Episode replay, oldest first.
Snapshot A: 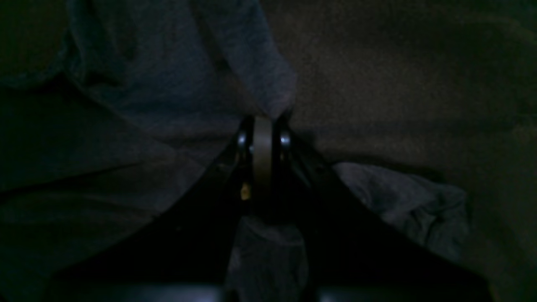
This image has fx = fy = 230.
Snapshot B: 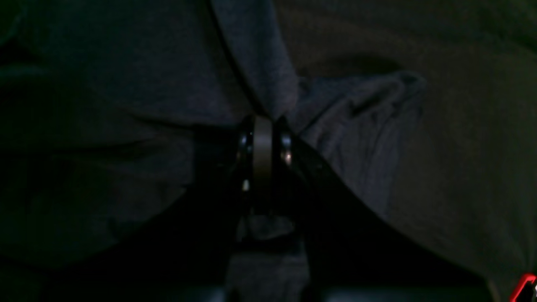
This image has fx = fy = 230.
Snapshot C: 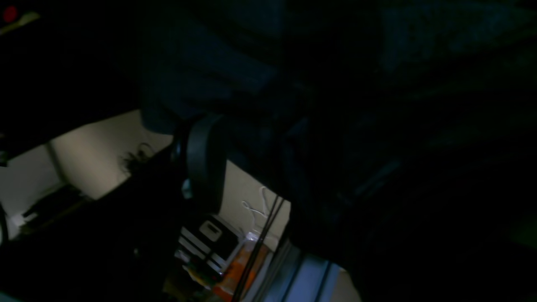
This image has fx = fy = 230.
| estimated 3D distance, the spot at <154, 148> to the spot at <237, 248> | 100.1 cm |
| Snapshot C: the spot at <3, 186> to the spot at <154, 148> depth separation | 95.1 cm |
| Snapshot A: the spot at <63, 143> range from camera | 13.5 cm |
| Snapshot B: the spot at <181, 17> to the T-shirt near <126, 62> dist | 4.3 cm |
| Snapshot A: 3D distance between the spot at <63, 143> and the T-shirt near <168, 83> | 7.3 cm |
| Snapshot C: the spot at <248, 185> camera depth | 143.1 cm |
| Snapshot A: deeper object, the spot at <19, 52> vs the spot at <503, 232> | the spot at <503, 232> |
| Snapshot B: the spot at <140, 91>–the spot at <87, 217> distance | 8.0 cm |
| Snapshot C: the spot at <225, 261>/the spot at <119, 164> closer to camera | the spot at <225, 261> |
